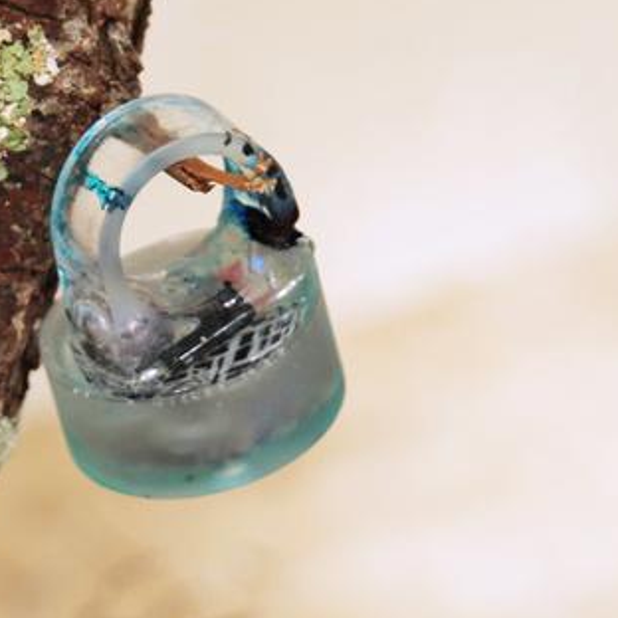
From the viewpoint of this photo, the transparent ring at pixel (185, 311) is 27.3 centimetres away.
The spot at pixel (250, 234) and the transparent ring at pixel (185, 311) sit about 1.2 centimetres from each other.
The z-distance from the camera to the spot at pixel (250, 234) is 28.0 centimetres.
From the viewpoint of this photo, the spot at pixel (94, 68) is 28.3 centimetres away.
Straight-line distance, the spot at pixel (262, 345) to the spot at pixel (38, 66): 3.7 centimetres.
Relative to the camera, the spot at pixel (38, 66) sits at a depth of 28.2 centimetres.
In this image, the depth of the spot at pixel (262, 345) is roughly 27.4 centimetres.
